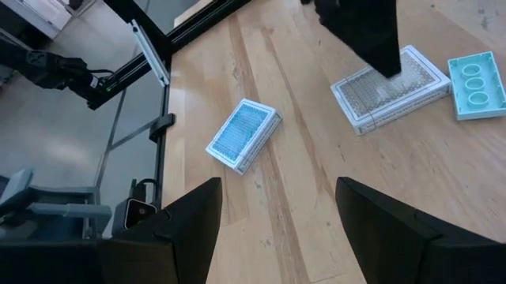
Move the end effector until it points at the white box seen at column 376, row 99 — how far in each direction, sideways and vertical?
Right by 4.3 in and up by 0.3 in
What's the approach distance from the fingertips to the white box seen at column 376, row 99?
Approx. 6.1 in
